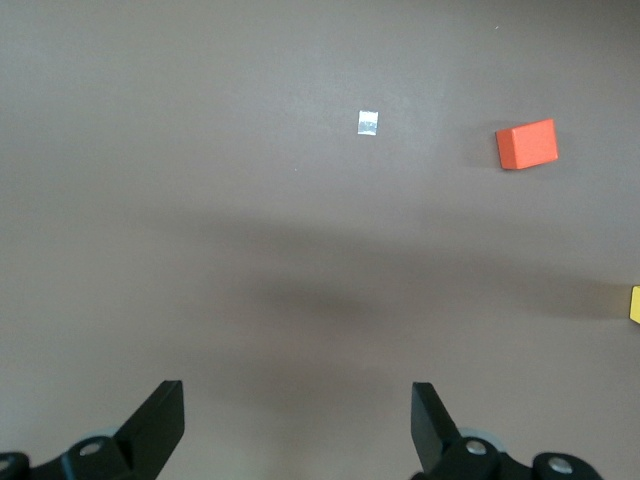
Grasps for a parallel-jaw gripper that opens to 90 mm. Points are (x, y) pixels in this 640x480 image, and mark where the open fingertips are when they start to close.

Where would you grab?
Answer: [[504, 175], [543, 113]]

